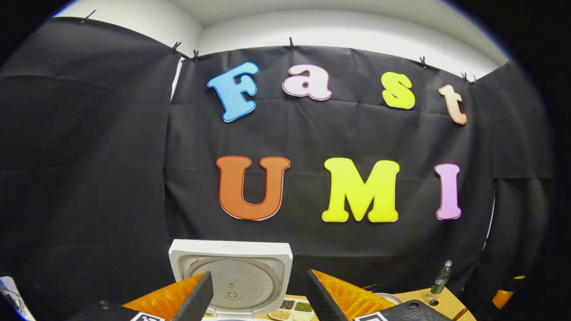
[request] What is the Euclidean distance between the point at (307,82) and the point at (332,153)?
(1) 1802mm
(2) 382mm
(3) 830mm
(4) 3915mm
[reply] 2
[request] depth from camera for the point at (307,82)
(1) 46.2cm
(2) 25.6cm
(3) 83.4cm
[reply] 3
